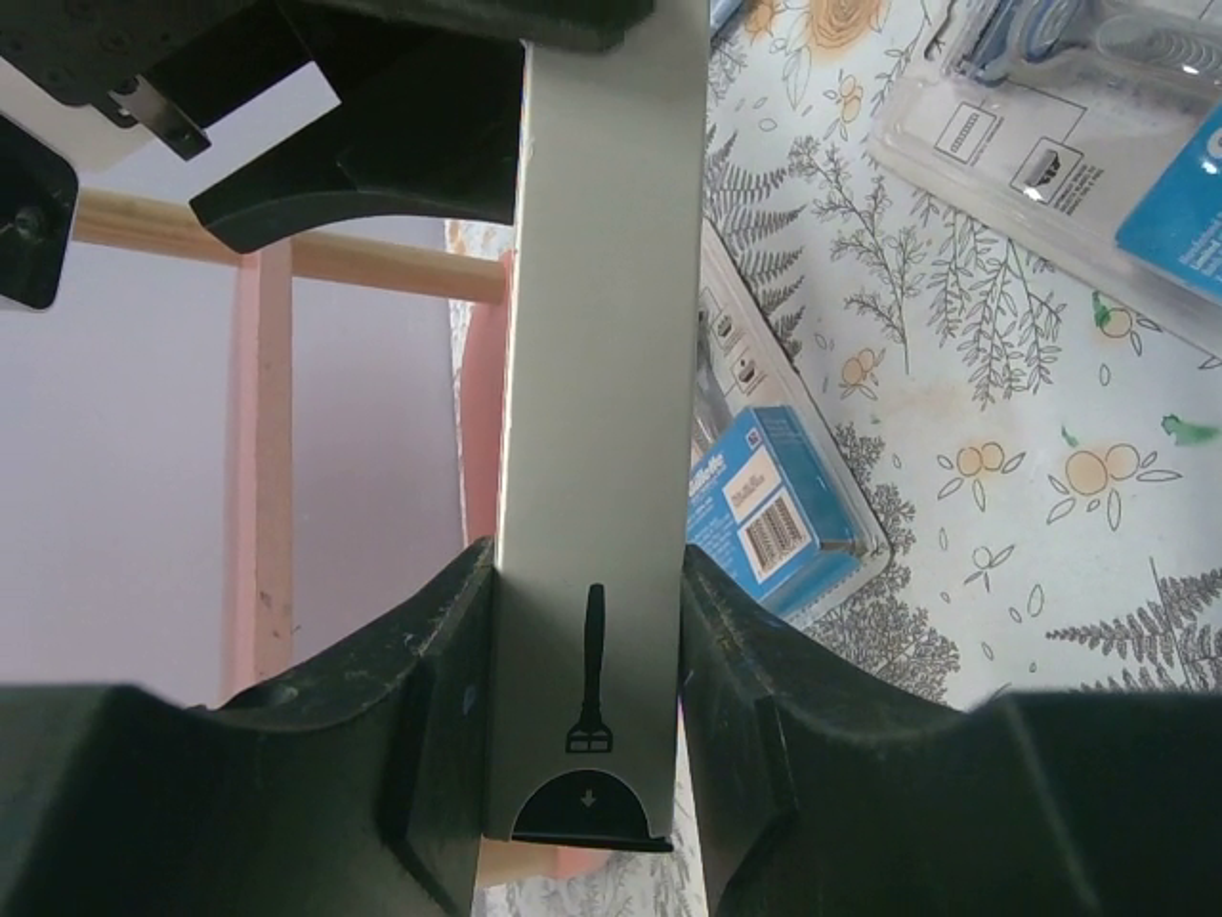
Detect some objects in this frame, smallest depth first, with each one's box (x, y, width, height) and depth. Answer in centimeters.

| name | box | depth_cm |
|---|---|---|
| blue blister pack | [1117, 107, 105, 193] | 17.8 |
| blue blister pack | [687, 407, 174, 210] | 29.8 |
| wooden chair | [74, 191, 533, 695] | 31.2 |

